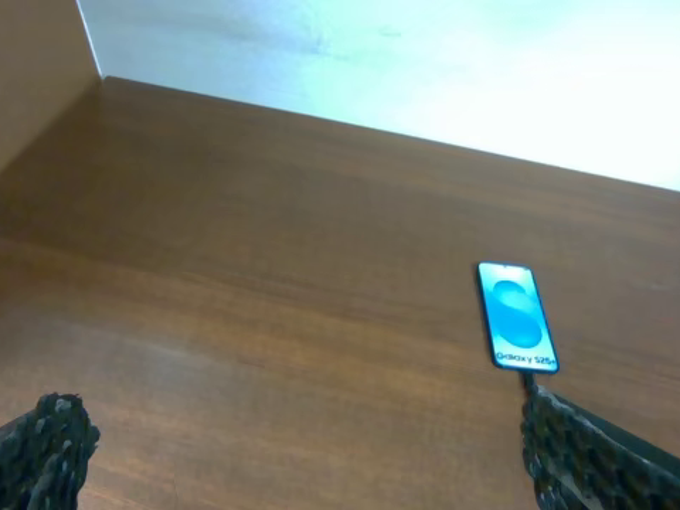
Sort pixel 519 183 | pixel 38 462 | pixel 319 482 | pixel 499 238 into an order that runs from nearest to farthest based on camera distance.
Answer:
pixel 38 462, pixel 319 482, pixel 499 238, pixel 519 183

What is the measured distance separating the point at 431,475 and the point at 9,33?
30.80 inches

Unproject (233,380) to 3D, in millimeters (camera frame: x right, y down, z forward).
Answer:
(-114, 133, 484)

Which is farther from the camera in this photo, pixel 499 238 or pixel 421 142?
pixel 421 142

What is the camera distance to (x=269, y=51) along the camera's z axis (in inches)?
30.07

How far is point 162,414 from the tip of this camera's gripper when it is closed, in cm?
41.2

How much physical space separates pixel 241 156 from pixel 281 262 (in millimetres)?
230

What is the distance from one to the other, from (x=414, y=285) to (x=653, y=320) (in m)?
0.32

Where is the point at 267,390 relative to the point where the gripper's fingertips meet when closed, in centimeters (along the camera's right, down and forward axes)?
(-7.1, 10.9, 38.7)

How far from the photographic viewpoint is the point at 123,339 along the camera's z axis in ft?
1.62

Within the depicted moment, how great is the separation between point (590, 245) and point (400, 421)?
16.74 inches

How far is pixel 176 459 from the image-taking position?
42.3 cm

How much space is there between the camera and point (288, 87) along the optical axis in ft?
2.64

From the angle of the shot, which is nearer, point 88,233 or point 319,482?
point 319,482

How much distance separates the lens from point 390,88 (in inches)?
30.64

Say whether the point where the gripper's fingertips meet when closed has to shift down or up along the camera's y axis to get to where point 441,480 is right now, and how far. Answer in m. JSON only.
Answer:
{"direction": "down", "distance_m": 0.185}

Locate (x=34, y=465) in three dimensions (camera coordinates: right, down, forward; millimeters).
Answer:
(-52, 36, 74)

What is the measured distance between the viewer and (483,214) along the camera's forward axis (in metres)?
0.72

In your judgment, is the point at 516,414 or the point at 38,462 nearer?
the point at 38,462

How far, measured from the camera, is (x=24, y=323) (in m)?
0.49

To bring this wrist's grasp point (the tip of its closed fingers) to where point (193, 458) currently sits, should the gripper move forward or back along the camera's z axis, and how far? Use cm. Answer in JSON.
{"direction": "forward", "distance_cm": 33.1}

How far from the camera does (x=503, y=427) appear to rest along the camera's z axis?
0.50m

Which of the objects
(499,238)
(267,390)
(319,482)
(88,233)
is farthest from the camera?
(499,238)

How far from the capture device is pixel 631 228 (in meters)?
0.75

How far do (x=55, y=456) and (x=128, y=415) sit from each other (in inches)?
16.30

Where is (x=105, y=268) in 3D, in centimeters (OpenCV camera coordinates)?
(-29.1, 1.7, 55.3)

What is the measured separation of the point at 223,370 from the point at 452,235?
377mm
